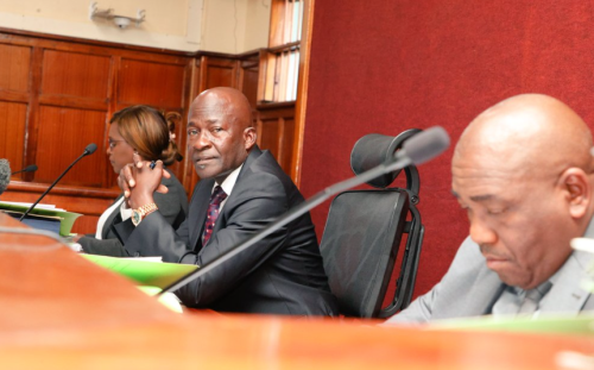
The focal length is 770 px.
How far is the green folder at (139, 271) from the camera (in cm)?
172.0
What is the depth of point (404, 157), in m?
0.998
